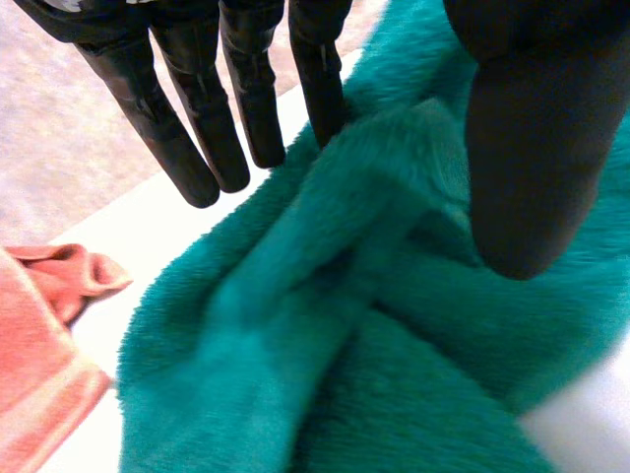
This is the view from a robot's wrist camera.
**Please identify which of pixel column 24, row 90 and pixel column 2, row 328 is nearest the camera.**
pixel column 2, row 328

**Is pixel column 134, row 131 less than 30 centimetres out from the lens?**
no

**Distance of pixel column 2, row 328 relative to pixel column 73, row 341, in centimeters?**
4.8 centimetres

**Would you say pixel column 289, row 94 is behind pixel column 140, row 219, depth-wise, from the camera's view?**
yes

